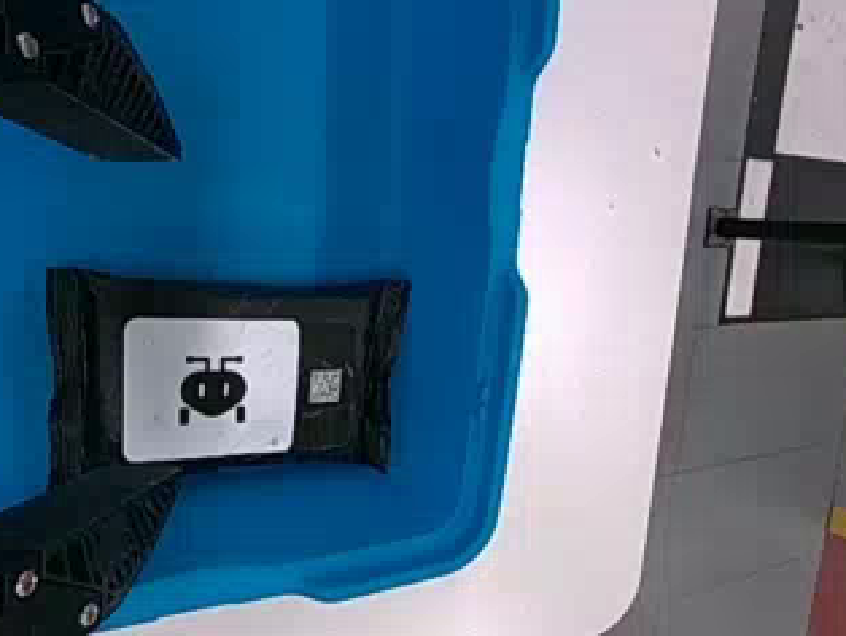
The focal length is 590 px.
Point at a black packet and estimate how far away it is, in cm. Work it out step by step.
Pixel: (346, 319)
Opposite edges: (55, 377), (389, 377)
Span in pixels = 389 - 55 = 334 px
Physical span ~ 13.3 cm
Distance = focal length * physical span / span in pixels = 590 * 13.3 / 334 = 23.5 cm
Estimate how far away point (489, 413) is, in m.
0.234
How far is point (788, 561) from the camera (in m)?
1.839
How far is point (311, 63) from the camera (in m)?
0.248
